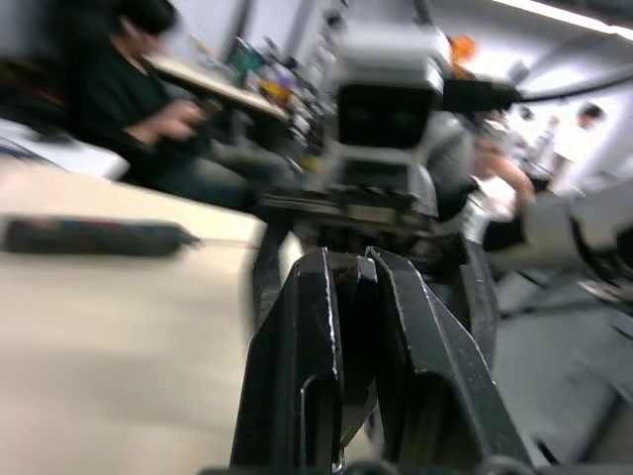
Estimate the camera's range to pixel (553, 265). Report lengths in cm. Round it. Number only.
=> 30
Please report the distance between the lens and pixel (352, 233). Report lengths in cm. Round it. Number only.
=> 17
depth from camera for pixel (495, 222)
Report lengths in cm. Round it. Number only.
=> 36
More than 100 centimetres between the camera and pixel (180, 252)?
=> no
